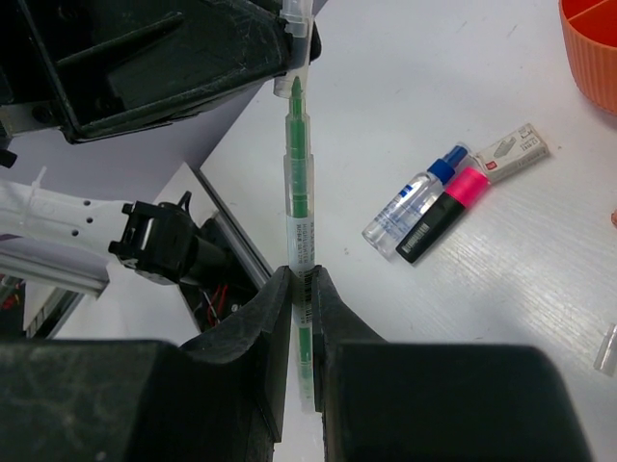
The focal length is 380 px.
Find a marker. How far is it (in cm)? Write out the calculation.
Pixel: (466, 190)
Edge pixels: (403, 257), (481, 173)
Size in pixels = sqrt((481 - 403)**2 + (257 - 173)**2) = 115 px
True size ~ 10.5 cm
Distance = focal length * true size / size in pixels = 380 * 10.5 / 115 = 34.7 cm
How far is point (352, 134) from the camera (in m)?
0.487
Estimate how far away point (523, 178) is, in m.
0.331
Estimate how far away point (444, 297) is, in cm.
33.3
